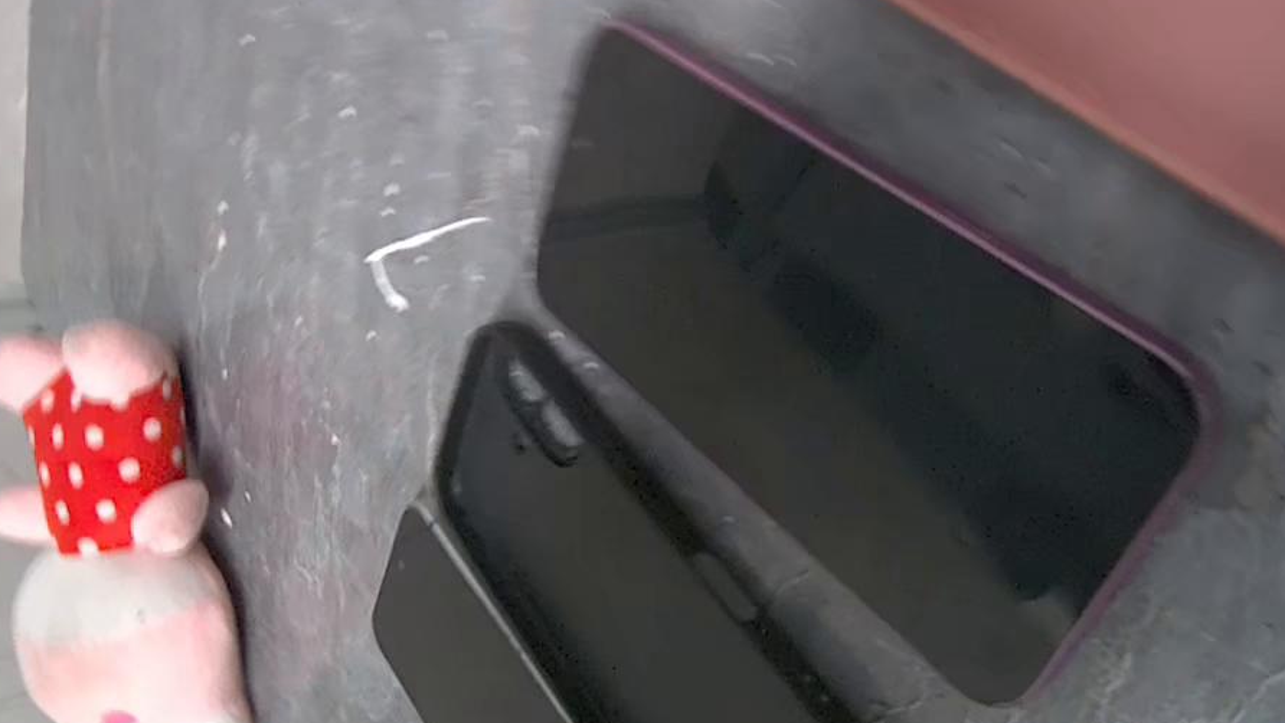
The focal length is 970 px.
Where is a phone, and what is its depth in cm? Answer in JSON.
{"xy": [961, 425], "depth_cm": 17.9}
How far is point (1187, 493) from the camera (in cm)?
15.5
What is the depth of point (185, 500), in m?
0.442
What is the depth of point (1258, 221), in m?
0.140
